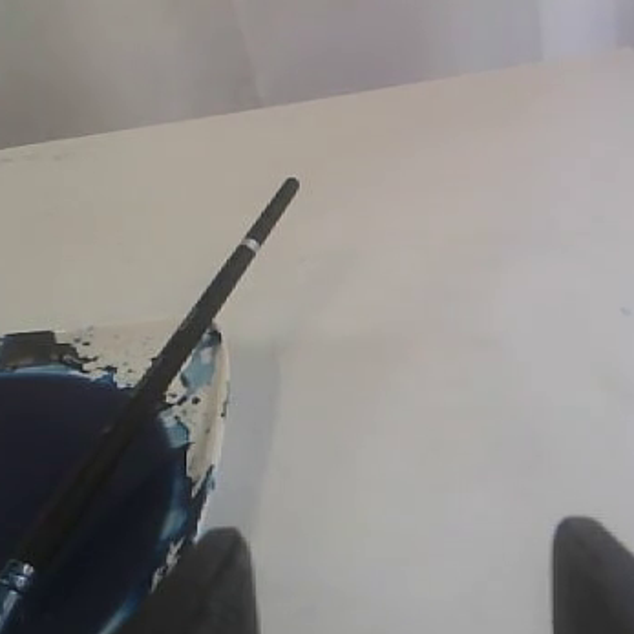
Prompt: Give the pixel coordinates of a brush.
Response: (103, 446)

